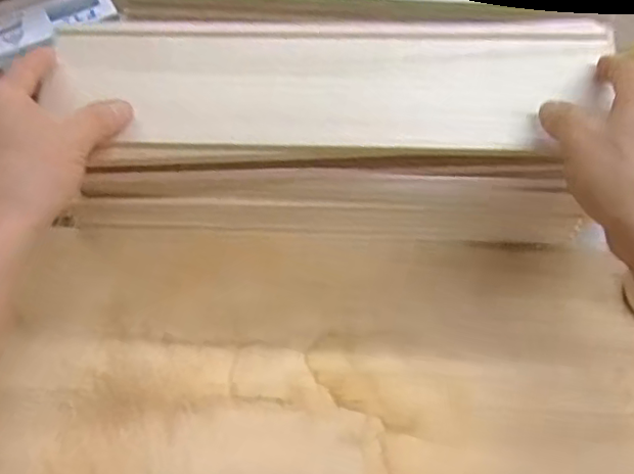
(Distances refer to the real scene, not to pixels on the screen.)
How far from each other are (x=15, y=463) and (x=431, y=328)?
28.1cm

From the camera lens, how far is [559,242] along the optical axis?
0.447 metres

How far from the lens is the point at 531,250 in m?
0.446

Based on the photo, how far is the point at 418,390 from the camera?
0.390 m

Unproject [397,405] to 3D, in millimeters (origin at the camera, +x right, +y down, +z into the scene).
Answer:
(52, 108, 387)

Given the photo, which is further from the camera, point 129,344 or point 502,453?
point 129,344

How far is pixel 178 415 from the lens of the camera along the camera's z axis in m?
0.390

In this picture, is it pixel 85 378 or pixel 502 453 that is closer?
pixel 502 453

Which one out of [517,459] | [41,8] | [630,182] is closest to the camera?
[630,182]

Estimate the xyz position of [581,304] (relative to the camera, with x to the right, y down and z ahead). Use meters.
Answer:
(0.188, 0.048, 0.427)

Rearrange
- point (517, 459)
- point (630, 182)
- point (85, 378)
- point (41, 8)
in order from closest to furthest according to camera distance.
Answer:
point (630, 182) → point (517, 459) → point (85, 378) → point (41, 8)

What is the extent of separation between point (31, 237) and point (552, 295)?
1.126 feet

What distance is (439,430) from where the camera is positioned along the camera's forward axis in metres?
0.375

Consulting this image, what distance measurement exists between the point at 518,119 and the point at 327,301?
0.177 metres

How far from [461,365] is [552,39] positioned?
0.226 m

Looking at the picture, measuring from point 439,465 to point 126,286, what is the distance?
24.6 centimetres

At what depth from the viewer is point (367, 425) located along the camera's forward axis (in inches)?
15.01

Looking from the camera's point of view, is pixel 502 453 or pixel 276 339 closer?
pixel 502 453

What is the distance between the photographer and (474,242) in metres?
0.447

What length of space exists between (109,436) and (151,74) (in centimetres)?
24.0

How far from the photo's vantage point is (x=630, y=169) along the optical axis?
283mm

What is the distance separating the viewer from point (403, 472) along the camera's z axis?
364mm

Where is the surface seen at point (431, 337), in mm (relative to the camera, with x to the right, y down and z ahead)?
(78, 69, 411)
